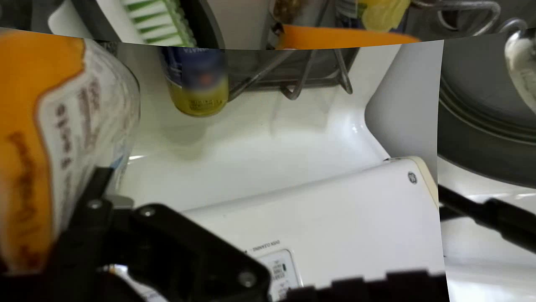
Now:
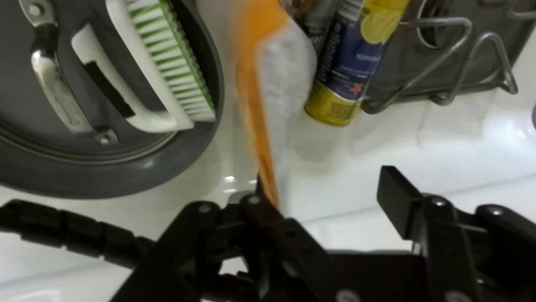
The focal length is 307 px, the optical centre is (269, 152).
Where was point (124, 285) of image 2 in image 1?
on the gripper
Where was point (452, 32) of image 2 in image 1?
[479, 17]
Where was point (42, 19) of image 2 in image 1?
out of view
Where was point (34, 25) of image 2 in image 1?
out of view
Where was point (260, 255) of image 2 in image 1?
on the gripper
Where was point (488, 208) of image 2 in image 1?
on the gripper
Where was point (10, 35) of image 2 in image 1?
out of view
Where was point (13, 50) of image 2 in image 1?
out of view
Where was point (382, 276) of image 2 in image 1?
on the gripper
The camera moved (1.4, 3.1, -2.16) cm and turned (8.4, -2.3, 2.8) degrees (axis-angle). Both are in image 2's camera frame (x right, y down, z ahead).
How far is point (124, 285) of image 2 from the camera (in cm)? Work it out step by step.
In image 1: it moves with the camera, so can't triangulate
Estimated depth ~ 8.0 cm
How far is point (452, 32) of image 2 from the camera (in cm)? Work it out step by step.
In image 1: (479, 17)
Lens distortion: small
Without the rotation = (479, 17) rotated by (-8.4, 2.3, -2.8) degrees = (480, 55)
Parallax in x = 480 - 452 = 28 px
Pixels from centre = 480 - 269 = 211 px
Depth = (focal length * move right - pixels from centre * move ahead) / parallax = (307 * 1.4 - 211 * (-2.16)) / 28 = (429.8 - (-455.76)) / 28 = 885.56 / 28 = 31.6 cm
